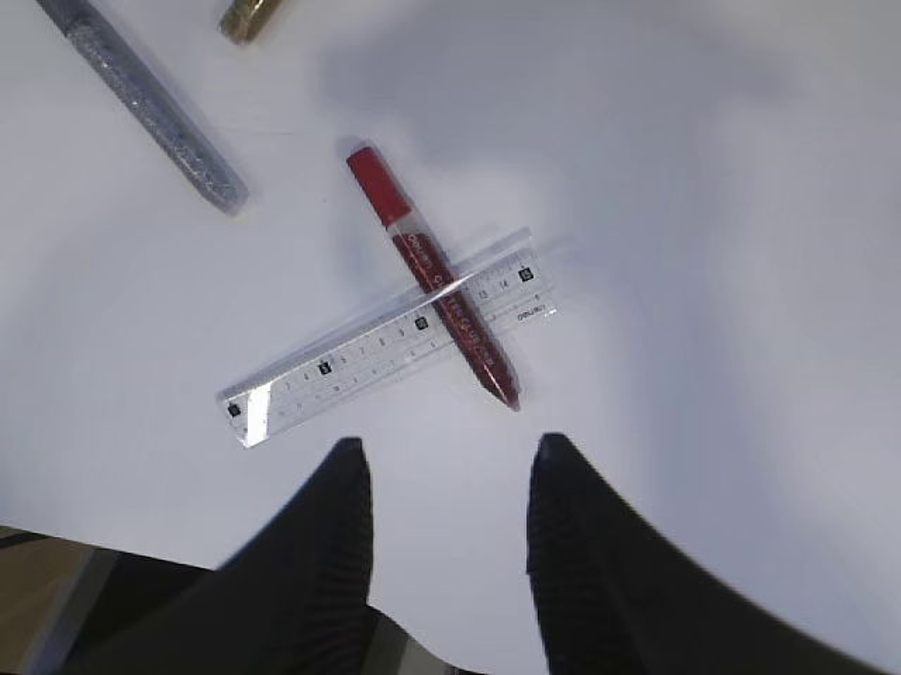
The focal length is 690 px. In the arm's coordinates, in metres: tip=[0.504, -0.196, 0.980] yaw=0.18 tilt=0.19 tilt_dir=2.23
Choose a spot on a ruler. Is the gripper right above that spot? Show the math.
Ruler: at (385, 355)
Spot straight below the gripper: (477, 261)
Error right in the picture ≈ -0.040 m
Error up in the picture ≈ -0.041 m
Picture right, in the arm's axes = (cos(yaw), sin(yaw)) = (cos(0.18), sin(0.18)) = (0.984, 0.179)
Picture up, in the arm's axes = (-sin(yaw), cos(yaw)) = (-0.179, 0.984)
Move = error right · picture right + error up · picture up = -0.040 · (0.984, 0.179) + (-0.041) · (-0.179, 0.984) = (-0.032, -0.048) m
Target = tip + move = (0.504, -0.196) + (-0.032, -0.048) = (0.472, -0.244) m
Length of the move = √((-0.032)² + (-0.048)²) = 0.058 m
Lined up (within 0.02 m)? 0.058 ≥ 0.02, so no
